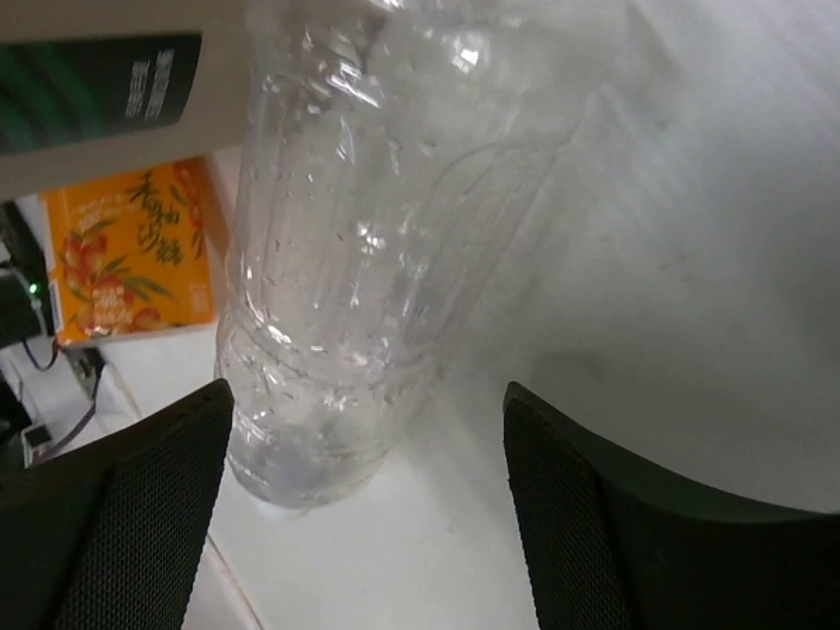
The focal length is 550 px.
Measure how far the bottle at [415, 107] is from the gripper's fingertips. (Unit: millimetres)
74 millimetres
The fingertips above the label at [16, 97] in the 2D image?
No
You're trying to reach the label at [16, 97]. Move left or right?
Left
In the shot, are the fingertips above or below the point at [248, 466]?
Above
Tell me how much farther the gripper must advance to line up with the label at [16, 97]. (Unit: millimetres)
11 millimetres
